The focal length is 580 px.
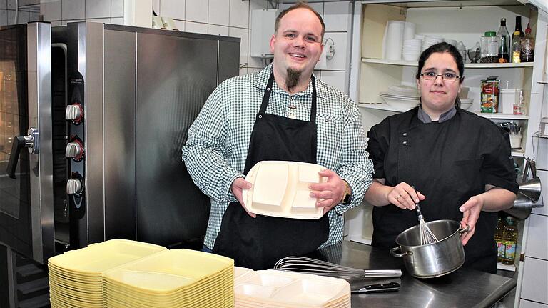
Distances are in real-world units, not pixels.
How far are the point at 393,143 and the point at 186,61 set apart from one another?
0.83 metres

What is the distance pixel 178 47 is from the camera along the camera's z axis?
2.15m

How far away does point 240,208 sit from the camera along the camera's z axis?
6.08 ft

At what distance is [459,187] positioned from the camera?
2045 millimetres

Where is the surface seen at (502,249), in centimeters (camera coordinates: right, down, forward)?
(112, 47, 287)

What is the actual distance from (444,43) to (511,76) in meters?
1.16

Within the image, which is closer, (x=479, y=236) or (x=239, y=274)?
(x=239, y=274)

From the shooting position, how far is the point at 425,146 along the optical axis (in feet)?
6.89

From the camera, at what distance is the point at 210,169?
1809mm

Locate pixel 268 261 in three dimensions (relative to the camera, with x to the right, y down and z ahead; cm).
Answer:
(-2, 34, 185)

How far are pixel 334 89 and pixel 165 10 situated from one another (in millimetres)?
942

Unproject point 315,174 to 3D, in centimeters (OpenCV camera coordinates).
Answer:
(12, 6, 165)

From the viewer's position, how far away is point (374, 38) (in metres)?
3.23

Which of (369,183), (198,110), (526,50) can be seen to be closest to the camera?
(369,183)

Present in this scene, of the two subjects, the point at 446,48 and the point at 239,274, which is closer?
the point at 239,274

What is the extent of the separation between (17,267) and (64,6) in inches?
46.3

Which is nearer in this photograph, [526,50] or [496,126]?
[496,126]

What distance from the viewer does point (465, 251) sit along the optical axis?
2066 millimetres

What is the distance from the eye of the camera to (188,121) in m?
2.22

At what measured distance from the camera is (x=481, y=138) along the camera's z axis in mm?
2094

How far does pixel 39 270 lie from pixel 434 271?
1343 mm

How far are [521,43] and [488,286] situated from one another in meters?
1.58

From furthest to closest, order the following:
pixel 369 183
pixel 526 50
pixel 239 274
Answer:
pixel 526 50, pixel 369 183, pixel 239 274
